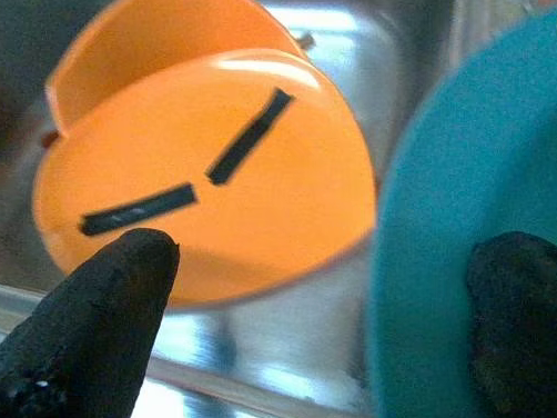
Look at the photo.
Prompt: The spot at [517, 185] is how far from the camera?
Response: 11.9 cm.

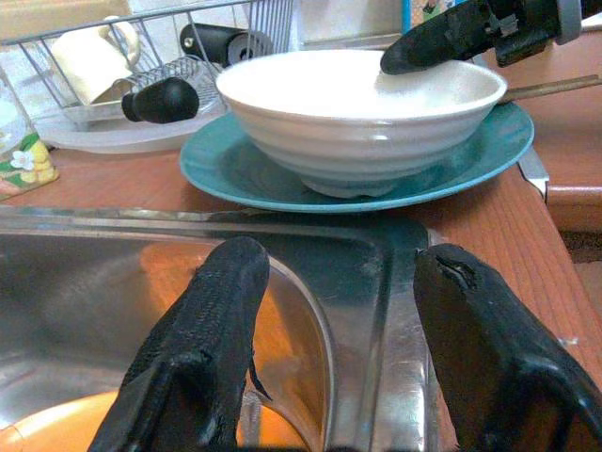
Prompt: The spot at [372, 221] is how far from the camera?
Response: 21.7 cm.

